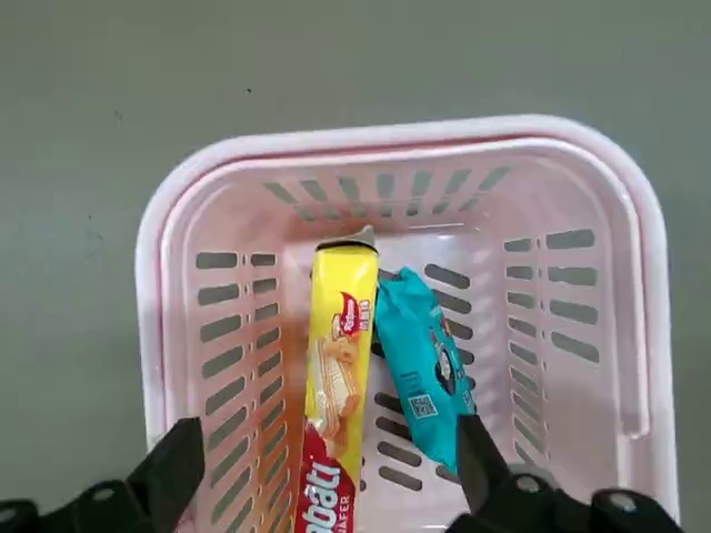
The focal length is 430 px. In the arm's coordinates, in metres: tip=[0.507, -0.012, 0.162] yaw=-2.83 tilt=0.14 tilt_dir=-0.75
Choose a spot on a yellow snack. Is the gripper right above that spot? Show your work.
Yellow snack: pixel (334, 383)
Spot straight below the gripper: (348, 377)
Offset right in the image ≈ -0.007 m
Offset up in the image ≈ -0.003 m
Image right, in the arm's axes = (cos(yaw), sin(yaw)) = (cos(-2.83), sin(-2.83)) = (-0.952, -0.307)
Image up, in the arm's axes = (-sin(yaw), cos(yaw)) = (0.307, -0.952)
Move = offset right * image right + offset up * image up = -0.007 * (-0.952, -0.307) + (-0.003) * (0.307, -0.952) = (0.006, 0.005) m
Target = tip + move = (0.507, -0.012) + (0.006, 0.005) = (0.513, -0.007) m
Distance to move = sqrt(0.006^2 + 0.005^2) = 0.008 m
Lined up (within 0.02 m)? 0.008 < 0.02, so yes
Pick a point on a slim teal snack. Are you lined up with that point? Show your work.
Slim teal snack: pixel (429, 371)
Spot straight below the gripper: (348, 377)
Offset right in the image ≈ 0.045 m
Offset up in the image ≈ -0.008 m
Image right, in the arm's axes = (cos(yaw), sin(yaw)) = (cos(-2.83), sin(-2.83)) = (-0.952, -0.307)
Image up, in the arm's axes = (-sin(yaw), cos(yaw)) = (0.307, -0.952)
Move = offset right * image right + offset up * image up = 0.045 * (-0.952, -0.307) + (-0.008) * (0.307, -0.952) = (-0.045, -0.006) m
Target = tip + move = (0.507, -0.012) + (-0.045, -0.006) = (0.462, -0.018) m
Distance to move = sqrt((-0.045)^2 + (-0.006)^2) = 0.045 m
Lined up (within 0.02 m)? 0.045 >= 0.02, so no
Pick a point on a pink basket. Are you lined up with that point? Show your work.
Pink basket: pixel (392, 133)
Spot straight below the gripper: (348, 377)
Offset right in the image ≈ 0.022 m
Offset up in the image ≈ 0.104 m
Image right, in the arm's axes = (cos(yaw), sin(yaw)) = (cos(-2.83), sin(-2.83)) = (-0.952, -0.307)
Image up, in the arm's axes = (-sin(yaw), cos(yaw)) = (0.307, -0.952)
Move = offset right * image right + offset up * image up = 0.022 * (-0.952, -0.307) + 0.104 * (0.307, -0.952) = (0.011, -0.106) m
Target = tip + move = (0.507, -0.012) + (0.011, -0.106) = (0.518, -0.118) m
Distance to move = sqrt(0.011^2 + (-0.106)^2) = 0.107 m
Lined up (within 0.02 m)? 0.107 >= 0.02, so no
